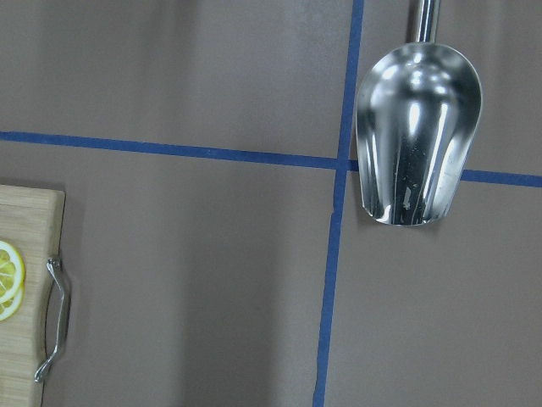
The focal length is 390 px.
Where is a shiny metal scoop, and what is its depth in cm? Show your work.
Pixel: (416, 136)
Opposite edges: (356, 113), (479, 113)
Span in the image = 479 - 356 = 123 px
Actual span ~ 9.6 cm
Depth = focal length * actual span / span in the image = 390 * 9.6 / 123 = 30.4 cm
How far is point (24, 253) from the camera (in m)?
0.363
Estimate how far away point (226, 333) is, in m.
0.361
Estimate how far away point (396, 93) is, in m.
0.314
